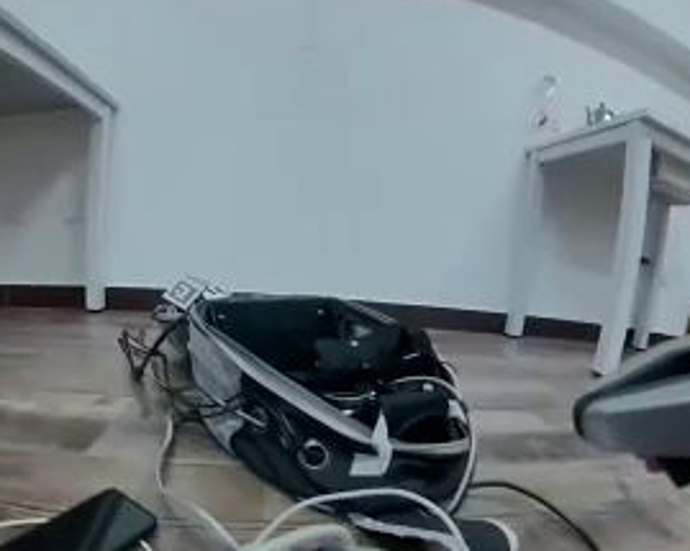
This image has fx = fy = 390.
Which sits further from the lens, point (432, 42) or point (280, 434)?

point (432, 42)

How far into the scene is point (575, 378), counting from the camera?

976 millimetres

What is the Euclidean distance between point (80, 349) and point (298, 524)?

753 millimetres

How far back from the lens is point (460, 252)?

1505 millimetres

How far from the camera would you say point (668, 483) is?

430 millimetres

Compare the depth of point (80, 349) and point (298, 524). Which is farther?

point (80, 349)

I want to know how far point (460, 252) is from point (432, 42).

810 millimetres

